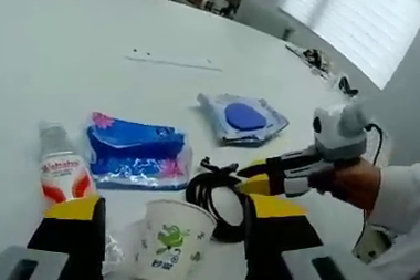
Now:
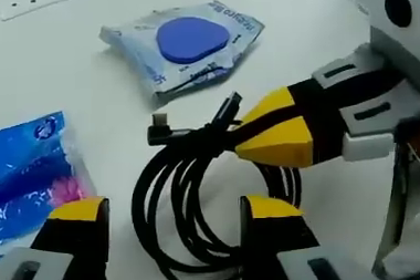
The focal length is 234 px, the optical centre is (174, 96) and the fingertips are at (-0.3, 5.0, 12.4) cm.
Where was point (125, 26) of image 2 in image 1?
[210, 97]
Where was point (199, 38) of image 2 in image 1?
[248, 118]
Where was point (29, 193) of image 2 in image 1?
[150, 158]
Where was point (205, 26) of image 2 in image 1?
[252, 112]
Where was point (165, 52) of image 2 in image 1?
[228, 119]
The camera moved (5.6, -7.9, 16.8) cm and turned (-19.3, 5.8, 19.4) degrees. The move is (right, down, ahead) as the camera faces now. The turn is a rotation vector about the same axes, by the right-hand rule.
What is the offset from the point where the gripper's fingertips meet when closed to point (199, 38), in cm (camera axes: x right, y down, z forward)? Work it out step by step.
In image 1: (248, 118)
Lens distortion: too large to triangulate
Depth ≈ 28.9 cm
Right of the camera ≈ 3.1 cm
Down from the camera ≈ -7.4 cm
From the fingertips = (right, down, depth) - fingertips = (3.1, -7.4, 28.9) - (-0.3, 5.0, 12.4) = (3.4, -12.4, 16.5) cm
Is that point where the fingertips would close? no
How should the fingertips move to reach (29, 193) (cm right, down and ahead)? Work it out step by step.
In image 1: (150, 158)
Lens distortion: too large to triangulate
Depth ≈ 13.4 cm
Right of the camera ≈ -10.5 cm
Down from the camera ≈ 7.0 cm
From the fingertips = (right, down, depth) - fingertips = (-10.5, 7.0, 13.4) - (-0.3, 5.0, 12.4) = (-10.2, 2.0, 1.0) cm
Is that point where the fingertips would close? no
